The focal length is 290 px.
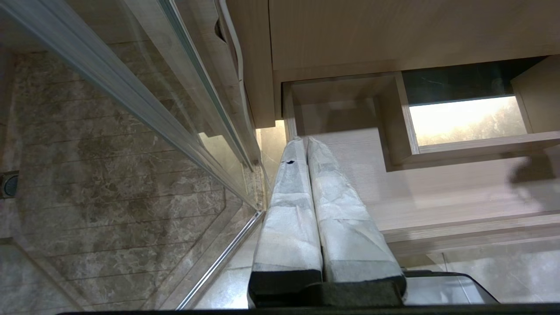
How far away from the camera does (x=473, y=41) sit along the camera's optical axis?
51.8 centimetres

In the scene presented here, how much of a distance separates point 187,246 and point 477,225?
0.791 metres

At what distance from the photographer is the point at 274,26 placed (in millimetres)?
418

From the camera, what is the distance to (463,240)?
538mm

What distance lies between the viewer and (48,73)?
110.2cm

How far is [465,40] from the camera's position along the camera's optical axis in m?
0.512

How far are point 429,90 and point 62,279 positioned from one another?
4.161ft

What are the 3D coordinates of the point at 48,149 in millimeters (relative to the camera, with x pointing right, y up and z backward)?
(-833, 51, -1018)

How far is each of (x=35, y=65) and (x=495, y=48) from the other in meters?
1.499

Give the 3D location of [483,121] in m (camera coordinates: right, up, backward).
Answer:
(0.564, 0.118, -0.787)

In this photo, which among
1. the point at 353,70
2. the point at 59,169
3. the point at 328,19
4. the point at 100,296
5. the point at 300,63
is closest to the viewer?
the point at 328,19

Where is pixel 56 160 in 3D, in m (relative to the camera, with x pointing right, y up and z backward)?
(-0.793, 0.011, -1.005)

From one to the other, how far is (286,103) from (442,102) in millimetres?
474

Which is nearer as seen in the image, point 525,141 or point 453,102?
point 525,141

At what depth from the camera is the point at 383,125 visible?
74.9 cm

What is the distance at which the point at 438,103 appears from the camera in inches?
31.83

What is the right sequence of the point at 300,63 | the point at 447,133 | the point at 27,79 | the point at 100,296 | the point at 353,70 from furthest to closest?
the point at 27,79 → the point at 100,296 → the point at 447,133 → the point at 353,70 → the point at 300,63

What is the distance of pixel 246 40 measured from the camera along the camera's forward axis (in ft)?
1.444

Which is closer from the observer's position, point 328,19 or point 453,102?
point 328,19

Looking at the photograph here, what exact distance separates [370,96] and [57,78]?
1163mm

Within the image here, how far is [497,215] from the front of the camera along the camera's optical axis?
71.1 centimetres

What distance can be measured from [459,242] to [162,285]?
0.820 m

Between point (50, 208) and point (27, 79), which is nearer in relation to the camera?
point (50, 208)
